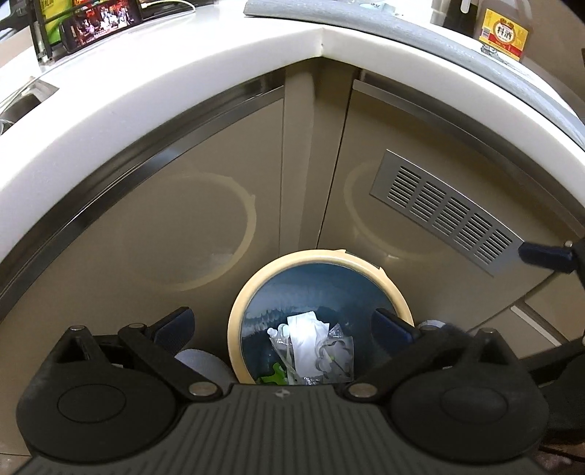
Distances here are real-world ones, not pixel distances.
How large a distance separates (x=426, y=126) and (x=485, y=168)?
3.30 inches

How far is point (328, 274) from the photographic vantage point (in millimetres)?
500

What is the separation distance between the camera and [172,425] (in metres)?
0.046

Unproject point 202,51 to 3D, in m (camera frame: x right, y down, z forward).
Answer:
(-0.062, -0.145, 0.161)

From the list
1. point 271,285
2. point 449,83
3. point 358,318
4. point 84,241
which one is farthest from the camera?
point 358,318

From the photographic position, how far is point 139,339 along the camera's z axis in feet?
0.270

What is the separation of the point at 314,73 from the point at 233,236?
233mm

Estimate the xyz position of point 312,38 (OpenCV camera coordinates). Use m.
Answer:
(0.029, -0.216, 0.226)

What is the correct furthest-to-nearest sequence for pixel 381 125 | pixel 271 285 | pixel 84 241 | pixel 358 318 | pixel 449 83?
pixel 358 318, pixel 271 285, pixel 381 125, pixel 449 83, pixel 84 241

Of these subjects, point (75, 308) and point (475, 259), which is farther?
point (475, 259)

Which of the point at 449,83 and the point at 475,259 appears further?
the point at 475,259

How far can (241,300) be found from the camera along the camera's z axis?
1.334 ft

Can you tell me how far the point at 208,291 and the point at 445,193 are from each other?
0.342m

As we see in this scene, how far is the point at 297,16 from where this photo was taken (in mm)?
235

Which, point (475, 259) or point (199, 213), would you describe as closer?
point (199, 213)

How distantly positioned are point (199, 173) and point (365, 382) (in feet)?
0.727

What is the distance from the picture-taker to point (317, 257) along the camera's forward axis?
0.462 m

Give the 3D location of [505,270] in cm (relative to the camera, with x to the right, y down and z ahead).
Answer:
(31.3, 3.6, 29.4)

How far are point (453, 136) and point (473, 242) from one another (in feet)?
0.501

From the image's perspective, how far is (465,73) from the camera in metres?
0.182

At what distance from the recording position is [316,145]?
385 mm

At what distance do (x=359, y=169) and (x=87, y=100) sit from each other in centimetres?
33.6

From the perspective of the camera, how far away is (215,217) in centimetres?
29.3
